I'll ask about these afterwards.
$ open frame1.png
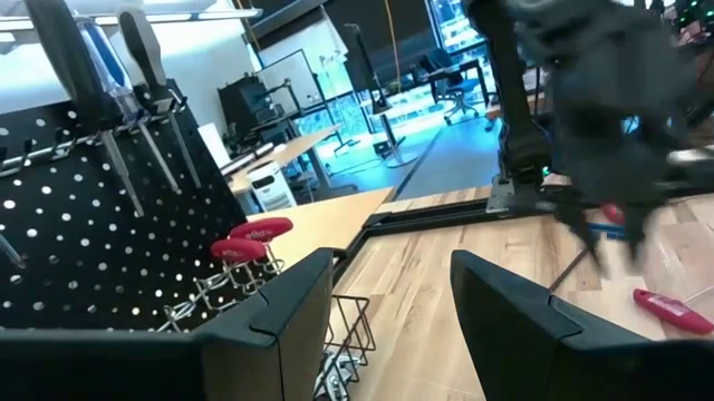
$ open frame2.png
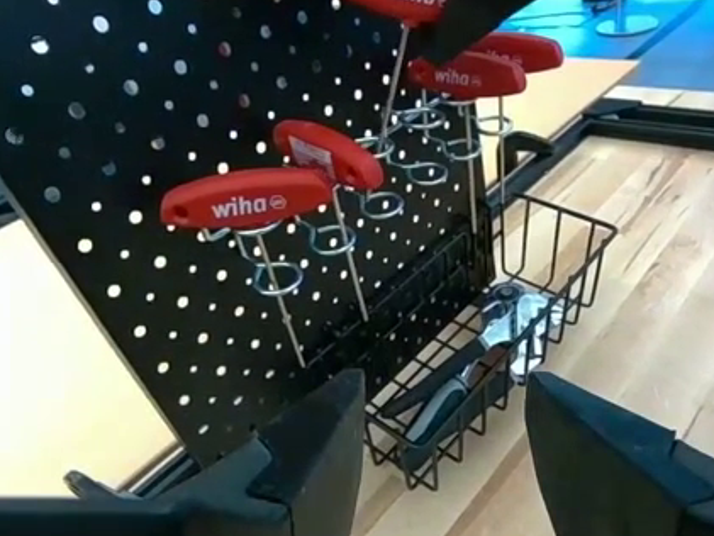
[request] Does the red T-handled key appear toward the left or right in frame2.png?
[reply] right
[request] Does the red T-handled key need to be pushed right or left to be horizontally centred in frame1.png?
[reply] left
